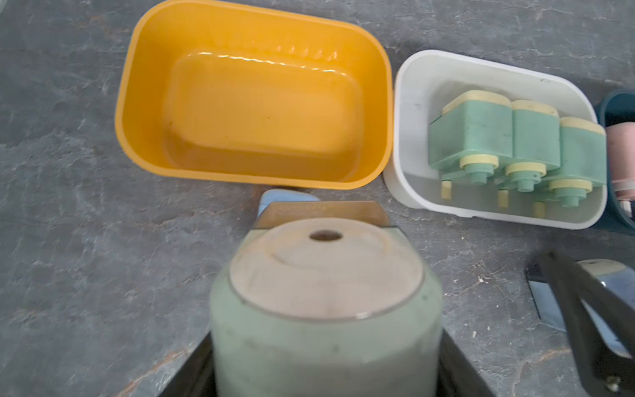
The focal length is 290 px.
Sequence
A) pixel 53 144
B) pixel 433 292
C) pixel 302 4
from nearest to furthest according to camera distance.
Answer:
pixel 433 292
pixel 53 144
pixel 302 4

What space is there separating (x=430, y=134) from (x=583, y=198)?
16.5 centimetres

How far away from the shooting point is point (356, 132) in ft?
1.087

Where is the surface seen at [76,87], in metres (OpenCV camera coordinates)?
(-0.251, -0.110, 0.296)

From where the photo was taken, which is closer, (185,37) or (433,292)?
(433,292)

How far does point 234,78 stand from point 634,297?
17.29 inches

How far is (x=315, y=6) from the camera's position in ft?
1.156

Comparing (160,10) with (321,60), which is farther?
(321,60)

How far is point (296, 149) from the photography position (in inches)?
12.56

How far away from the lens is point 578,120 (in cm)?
28.8

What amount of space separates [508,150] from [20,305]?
0.467m

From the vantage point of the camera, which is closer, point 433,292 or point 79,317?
point 433,292

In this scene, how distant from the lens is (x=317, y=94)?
0.331 m

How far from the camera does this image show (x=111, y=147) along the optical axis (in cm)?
29.4

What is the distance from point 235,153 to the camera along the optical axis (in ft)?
1.012

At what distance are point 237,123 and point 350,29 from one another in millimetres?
152

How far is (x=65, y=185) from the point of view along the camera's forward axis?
28.3 centimetres

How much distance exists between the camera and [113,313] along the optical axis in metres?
0.276

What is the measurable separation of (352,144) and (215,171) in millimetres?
153

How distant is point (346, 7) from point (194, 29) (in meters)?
0.195

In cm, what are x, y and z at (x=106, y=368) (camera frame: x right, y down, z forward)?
(-18.6, 13.9, 27.0)

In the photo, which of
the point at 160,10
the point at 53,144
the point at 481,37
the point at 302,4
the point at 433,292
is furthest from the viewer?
the point at 481,37

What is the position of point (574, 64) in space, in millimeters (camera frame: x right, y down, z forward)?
(386, -188, 406)
